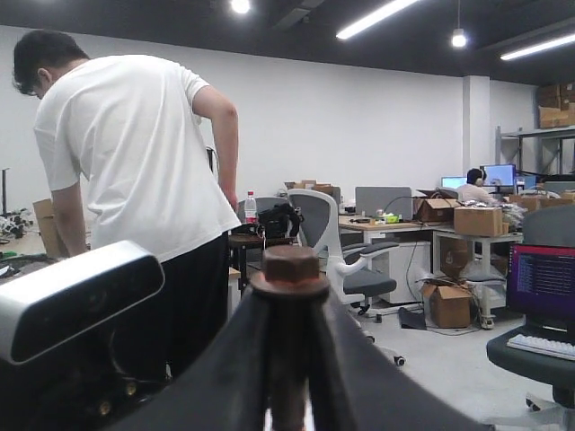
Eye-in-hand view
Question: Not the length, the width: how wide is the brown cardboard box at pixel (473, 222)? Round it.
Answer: Somewhere near 22 cm.

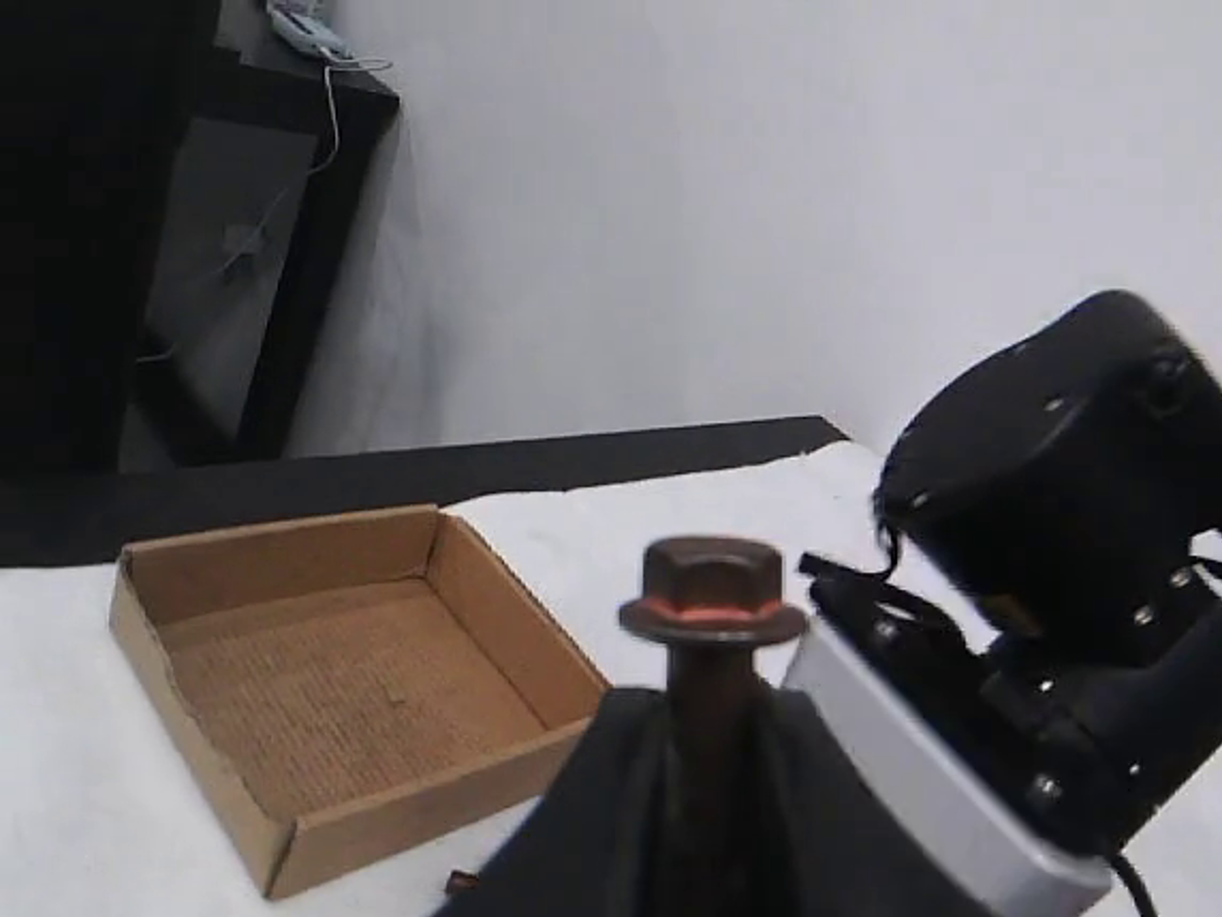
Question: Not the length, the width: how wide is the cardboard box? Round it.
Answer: Somewhere near 17 cm.

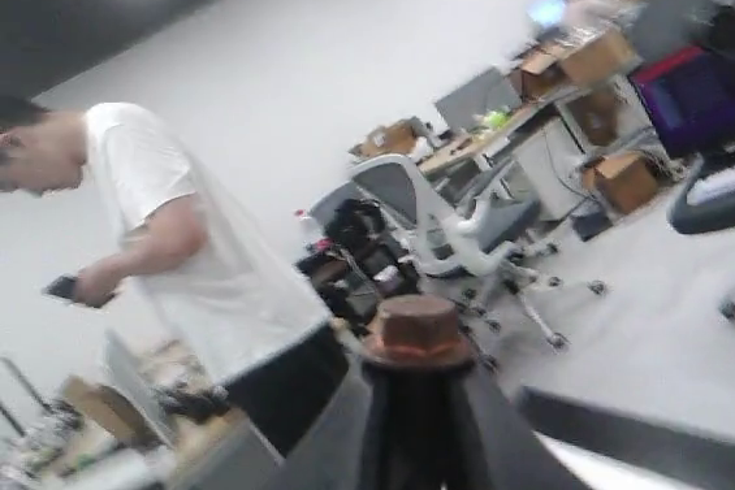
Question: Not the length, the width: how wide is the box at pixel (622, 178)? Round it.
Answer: Somewhere near 29 cm.

